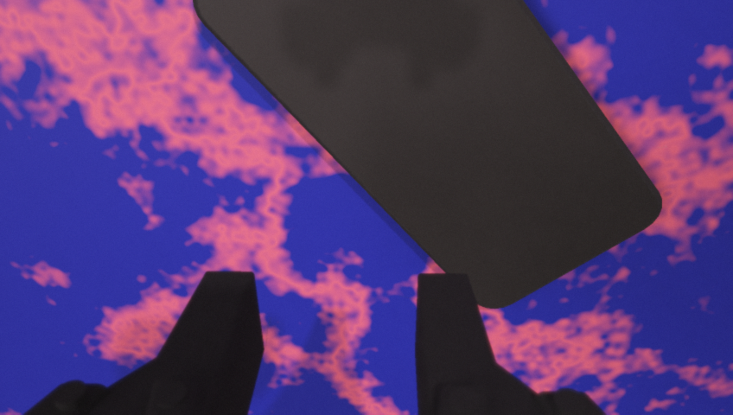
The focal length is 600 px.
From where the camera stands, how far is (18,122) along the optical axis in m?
0.203

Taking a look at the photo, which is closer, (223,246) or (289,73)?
(289,73)

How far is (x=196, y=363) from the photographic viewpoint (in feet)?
0.316

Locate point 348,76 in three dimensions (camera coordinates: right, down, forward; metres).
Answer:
(-0.005, -0.040, 0.180)

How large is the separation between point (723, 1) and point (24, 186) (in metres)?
0.237

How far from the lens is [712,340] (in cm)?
23.7

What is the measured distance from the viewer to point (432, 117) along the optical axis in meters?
0.185

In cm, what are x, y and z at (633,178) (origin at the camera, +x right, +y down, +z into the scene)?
(8.6, -0.9, 19.3)

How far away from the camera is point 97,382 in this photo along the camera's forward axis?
26.9 cm

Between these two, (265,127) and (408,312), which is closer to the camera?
(265,127)

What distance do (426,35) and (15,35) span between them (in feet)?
0.422

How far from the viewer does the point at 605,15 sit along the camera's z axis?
175 mm

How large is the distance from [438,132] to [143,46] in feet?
0.316

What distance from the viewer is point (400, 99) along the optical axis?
183 millimetres

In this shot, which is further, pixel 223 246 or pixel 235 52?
pixel 223 246

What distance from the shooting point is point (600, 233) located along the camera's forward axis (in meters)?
0.204

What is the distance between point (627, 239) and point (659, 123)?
4.1 cm
